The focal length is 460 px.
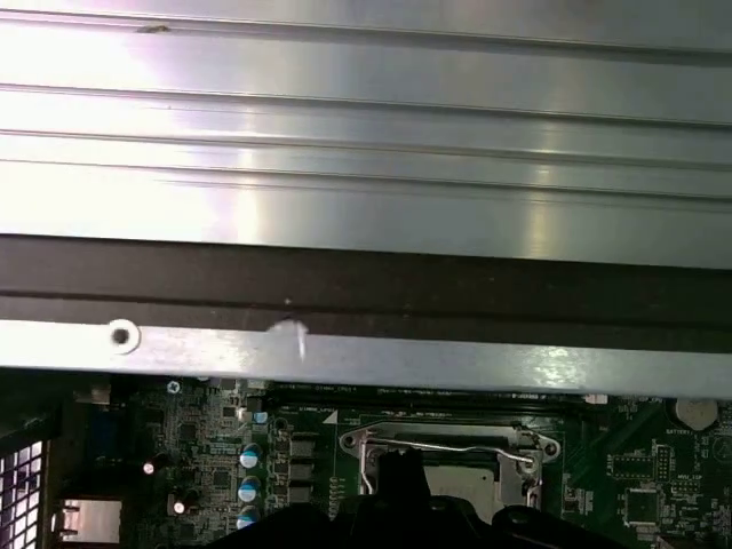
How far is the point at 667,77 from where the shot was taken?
0.24 meters

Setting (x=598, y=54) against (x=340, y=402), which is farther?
(x=598, y=54)

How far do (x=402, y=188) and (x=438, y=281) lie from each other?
0.19m

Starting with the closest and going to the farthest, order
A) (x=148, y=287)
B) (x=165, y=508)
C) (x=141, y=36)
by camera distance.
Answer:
1. (x=148, y=287)
2. (x=165, y=508)
3. (x=141, y=36)

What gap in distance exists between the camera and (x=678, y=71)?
0.800 ft

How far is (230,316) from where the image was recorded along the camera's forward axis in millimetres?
63

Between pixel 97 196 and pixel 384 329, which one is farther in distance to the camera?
pixel 97 196

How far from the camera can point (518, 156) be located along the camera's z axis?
0.24 metres

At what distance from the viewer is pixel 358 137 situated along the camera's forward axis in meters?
0.24

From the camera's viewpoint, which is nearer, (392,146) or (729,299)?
(729,299)

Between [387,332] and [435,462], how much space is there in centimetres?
16.2

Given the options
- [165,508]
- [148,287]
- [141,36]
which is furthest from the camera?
[141,36]

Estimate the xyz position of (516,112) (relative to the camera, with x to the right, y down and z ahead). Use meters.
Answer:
(0.082, -0.091, 0.243)

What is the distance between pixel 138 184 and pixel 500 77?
20.4 cm

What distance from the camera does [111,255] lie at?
2.50 inches

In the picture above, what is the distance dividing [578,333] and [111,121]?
26.1 centimetres

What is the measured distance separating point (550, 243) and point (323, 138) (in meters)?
0.14

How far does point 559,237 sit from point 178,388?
0.21 m

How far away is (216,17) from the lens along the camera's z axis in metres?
0.24

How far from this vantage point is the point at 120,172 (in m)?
0.24

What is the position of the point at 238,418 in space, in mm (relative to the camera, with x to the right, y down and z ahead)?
(-58, 63, 209)

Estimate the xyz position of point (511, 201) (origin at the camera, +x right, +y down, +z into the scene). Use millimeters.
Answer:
(81, -44, 249)

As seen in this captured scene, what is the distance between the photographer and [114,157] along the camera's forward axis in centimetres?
24.3
